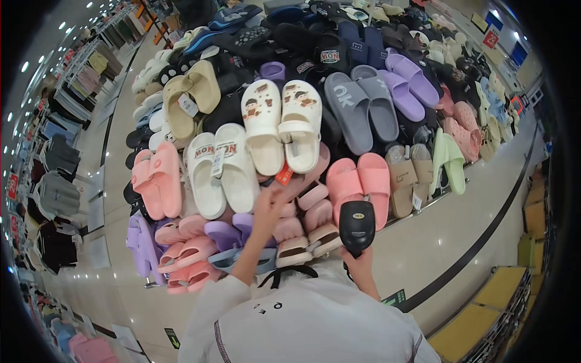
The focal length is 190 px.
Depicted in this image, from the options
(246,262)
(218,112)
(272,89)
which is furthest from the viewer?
(218,112)

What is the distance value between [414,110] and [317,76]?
367mm

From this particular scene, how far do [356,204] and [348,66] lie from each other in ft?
1.593

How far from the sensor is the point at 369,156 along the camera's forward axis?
0.515 metres

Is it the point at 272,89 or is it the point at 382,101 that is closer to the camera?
the point at 272,89

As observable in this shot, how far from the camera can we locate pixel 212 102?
1.586ft

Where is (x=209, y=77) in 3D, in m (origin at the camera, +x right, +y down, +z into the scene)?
(-0.216, -0.323, 0.479)

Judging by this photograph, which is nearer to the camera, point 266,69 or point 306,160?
point 306,160

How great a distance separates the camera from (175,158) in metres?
0.511

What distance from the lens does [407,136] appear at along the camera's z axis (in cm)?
52.5

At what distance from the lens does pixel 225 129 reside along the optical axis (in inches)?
20.96

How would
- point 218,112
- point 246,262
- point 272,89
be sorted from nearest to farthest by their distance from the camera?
point 246,262 < point 272,89 < point 218,112

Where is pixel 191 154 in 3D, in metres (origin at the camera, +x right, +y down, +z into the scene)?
(-0.270, -0.086, 0.520)

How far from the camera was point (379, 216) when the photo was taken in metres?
0.497

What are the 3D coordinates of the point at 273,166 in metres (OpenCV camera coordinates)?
(-0.016, -0.044, 0.514)

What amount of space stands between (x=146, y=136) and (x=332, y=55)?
2.614 feet

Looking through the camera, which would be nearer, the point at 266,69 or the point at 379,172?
the point at 379,172

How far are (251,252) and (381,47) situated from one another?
32.92 inches

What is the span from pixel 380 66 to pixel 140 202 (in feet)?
3.414

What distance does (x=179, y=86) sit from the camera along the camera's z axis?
1.605 feet

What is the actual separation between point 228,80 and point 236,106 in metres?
0.094

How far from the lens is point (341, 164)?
21.87 inches

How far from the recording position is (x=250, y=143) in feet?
1.626
